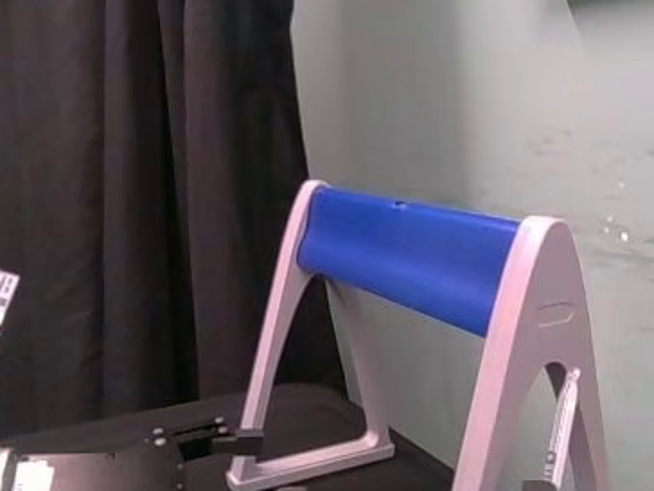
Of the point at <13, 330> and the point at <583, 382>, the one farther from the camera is the point at <13, 330>.
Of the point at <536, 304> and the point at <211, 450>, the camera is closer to the point at <536, 304>.
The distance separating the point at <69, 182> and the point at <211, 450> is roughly 0.816 m.
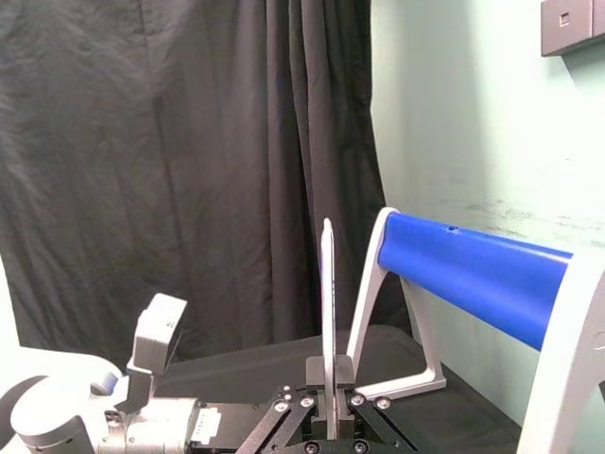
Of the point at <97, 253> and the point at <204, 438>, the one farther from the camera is the point at <97, 253>.
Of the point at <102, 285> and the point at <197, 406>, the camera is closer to the point at <197, 406>.
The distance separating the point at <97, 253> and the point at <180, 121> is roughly 0.546 m.
